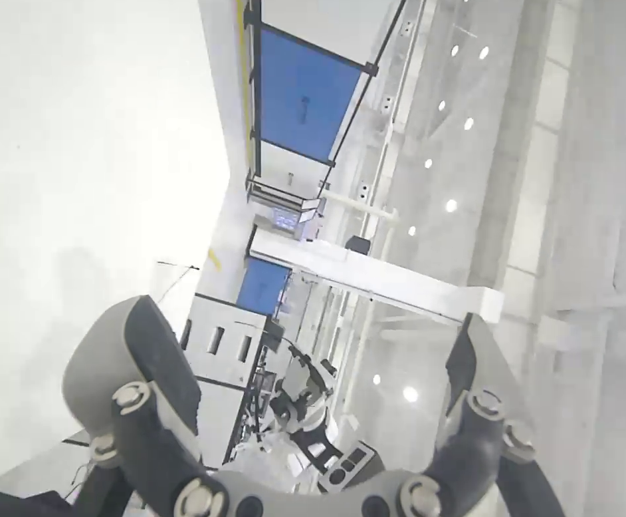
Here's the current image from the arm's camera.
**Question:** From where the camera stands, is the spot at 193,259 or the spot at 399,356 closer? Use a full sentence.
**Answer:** Looking at the spot at 193,259 and the spot at 399,356, the camera sits closer to the spot at 193,259.

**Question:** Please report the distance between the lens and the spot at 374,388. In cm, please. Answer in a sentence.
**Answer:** The distance from the camera to the spot at 374,388 comes out to 603 cm.

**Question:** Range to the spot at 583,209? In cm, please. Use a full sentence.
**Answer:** The estimated depth of the spot at 583,209 from the camera is 496 cm.

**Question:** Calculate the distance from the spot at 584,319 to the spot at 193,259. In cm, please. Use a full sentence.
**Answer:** Going straight from the spot at 584,319 to the spot at 193,259 covers 562 cm.

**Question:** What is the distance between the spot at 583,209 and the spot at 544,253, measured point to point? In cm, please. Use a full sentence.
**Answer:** The distance of the spot at 583,209 from the spot at 544,253 is about 87 cm.

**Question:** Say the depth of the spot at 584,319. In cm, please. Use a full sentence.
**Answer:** From the lens, the spot at 584,319 is about 424 cm away.

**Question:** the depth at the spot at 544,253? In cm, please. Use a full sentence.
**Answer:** The distance from the camera to the spot at 544,253 is 540 cm.

